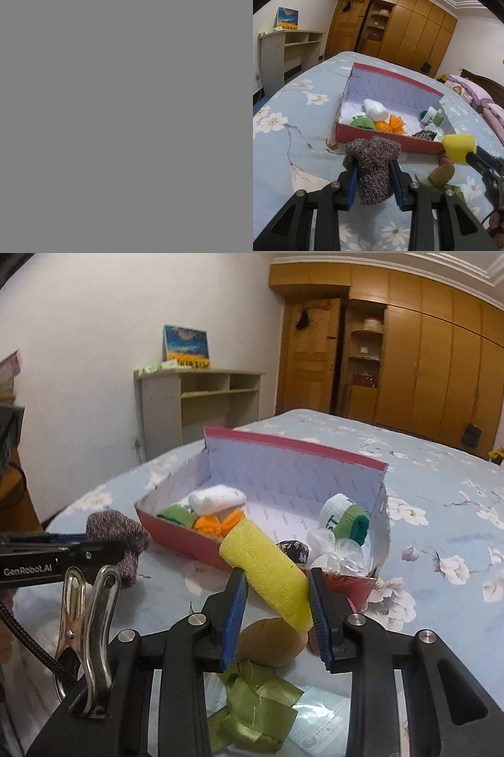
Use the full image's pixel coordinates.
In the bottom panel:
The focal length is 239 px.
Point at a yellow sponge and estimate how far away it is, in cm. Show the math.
Pixel: (267, 569)
Edge pixels: (254, 590), (288, 556)
Size in the image = sqrt((288 - 254)^2 + (590 - 556)^2) = 48 px
Physical size: about 2.5 cm
Depth = focal length * physical size / size in the image = 239 * 2.5 / 48 = 12.4 cm
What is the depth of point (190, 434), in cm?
182.6
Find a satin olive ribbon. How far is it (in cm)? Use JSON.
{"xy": [257, 711], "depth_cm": 10.6}
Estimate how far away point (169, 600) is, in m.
0.204
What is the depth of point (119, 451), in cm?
125.0
